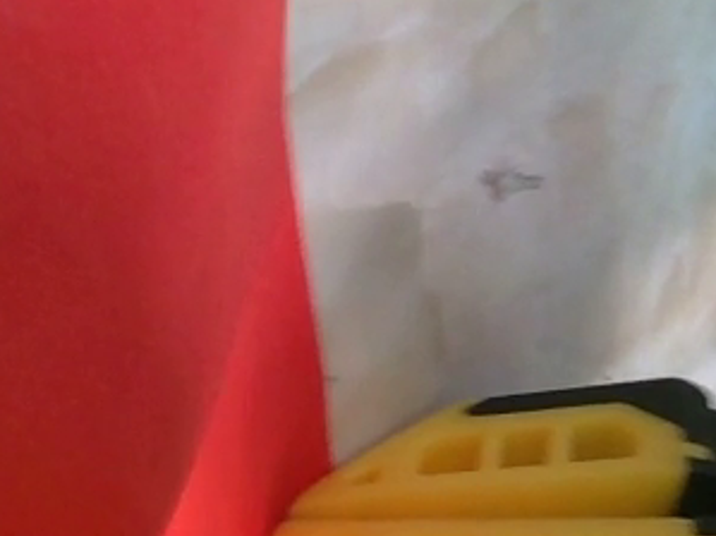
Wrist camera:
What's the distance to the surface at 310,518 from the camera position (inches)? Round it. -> About 6 in.
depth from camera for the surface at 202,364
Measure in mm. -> Somewhere near 124 mm.
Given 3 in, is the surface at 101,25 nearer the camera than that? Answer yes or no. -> No.
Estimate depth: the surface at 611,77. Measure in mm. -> The camera is 183 mm from the surface at 611,77.
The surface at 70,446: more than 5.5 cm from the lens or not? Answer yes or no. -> Yes.
